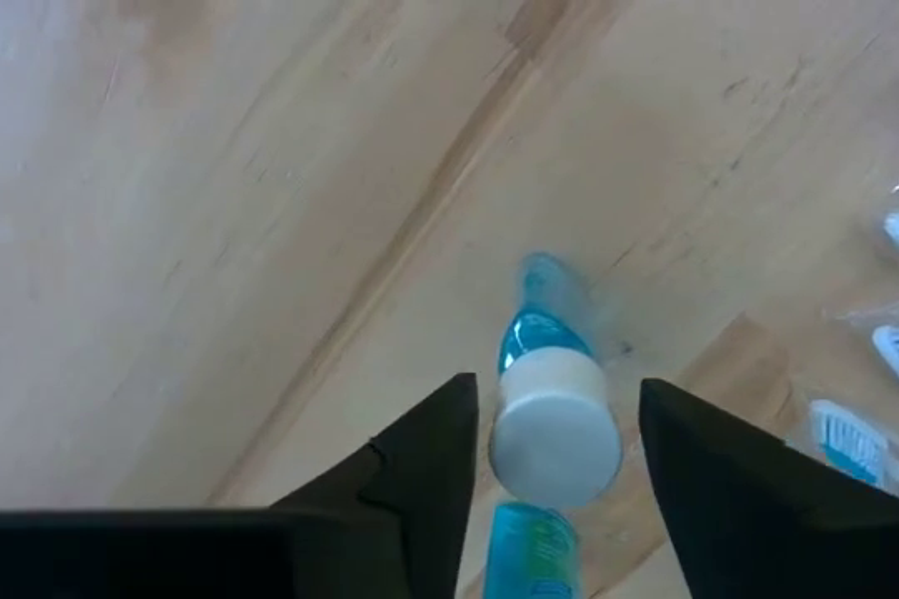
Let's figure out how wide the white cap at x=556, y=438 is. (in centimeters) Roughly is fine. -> 2 cm.
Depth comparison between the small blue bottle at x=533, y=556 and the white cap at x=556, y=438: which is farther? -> The small blue bottle.
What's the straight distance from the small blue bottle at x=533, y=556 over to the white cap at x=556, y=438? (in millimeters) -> 115 mm.
